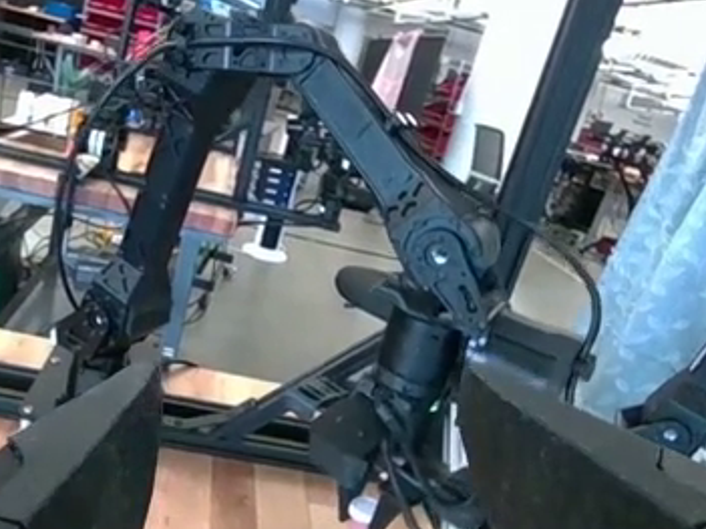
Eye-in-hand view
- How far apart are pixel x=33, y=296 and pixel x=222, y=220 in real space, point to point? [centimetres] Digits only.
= 121
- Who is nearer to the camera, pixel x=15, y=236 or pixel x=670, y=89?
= pixel x=15, y=236
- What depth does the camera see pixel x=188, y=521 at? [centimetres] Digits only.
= 56
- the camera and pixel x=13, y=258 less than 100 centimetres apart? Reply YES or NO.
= NO
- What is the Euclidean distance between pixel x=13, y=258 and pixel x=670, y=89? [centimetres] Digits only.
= 446
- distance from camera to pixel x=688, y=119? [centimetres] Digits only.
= 316
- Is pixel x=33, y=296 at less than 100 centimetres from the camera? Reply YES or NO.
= NO
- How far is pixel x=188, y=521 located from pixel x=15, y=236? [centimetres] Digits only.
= 196
